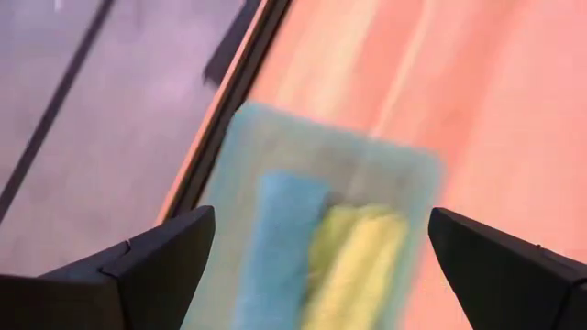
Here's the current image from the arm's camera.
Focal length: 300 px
Question: Tell me the along-axis distance from the gripper's tips to the teal towel near <292, 195>. Roughly is fine.
Answer: 18 centimeters.

Question: Left or right: where is the teal towel near <292, 195> relative to the jaws?
Answer: Left.

